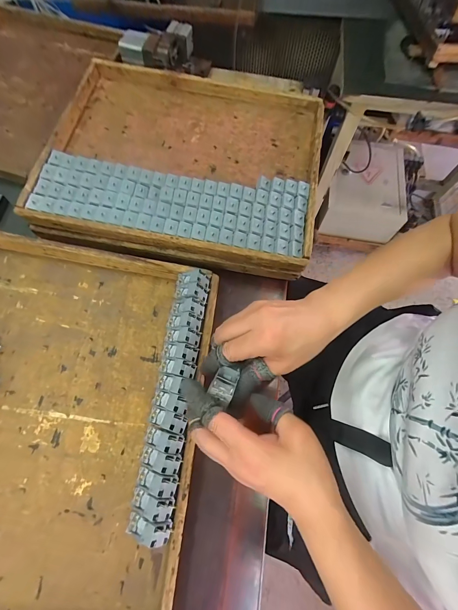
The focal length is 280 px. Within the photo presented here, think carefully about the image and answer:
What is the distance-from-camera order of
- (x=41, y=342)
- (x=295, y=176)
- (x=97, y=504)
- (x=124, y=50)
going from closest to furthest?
(x=97, y=504), (x=41, y=342), (x=295, y=176), (x=124, y=50)

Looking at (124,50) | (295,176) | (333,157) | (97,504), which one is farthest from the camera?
(333,157)

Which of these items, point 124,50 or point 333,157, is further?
point 333,157

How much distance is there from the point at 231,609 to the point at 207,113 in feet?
2.724

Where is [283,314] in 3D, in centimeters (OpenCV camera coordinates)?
(5.4, 1.0, 28.0)

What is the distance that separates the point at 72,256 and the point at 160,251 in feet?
0.461

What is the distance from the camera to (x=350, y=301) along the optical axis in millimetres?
306

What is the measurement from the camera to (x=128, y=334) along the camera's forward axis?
45.0cm

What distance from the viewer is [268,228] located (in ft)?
1.581

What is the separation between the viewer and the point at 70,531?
0.355m

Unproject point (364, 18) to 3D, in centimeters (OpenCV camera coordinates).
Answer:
(36.5, -77.1, 75.3)

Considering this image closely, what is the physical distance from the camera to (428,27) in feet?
2.219

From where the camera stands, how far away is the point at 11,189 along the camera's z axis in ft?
1.858

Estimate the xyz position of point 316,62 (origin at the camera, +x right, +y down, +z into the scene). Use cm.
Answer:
(32.0, -89.3, 102.9)

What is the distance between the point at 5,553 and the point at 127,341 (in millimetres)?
288

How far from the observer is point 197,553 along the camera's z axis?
37.3cm

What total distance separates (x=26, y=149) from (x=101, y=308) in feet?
1.395

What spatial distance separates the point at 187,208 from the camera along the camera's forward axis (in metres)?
0.486

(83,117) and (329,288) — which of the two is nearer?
(329,288)

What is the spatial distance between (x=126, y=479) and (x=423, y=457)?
361 millimetres

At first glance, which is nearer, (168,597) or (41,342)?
(168,597)

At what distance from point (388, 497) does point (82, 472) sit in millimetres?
376

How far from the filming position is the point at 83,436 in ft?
1.294
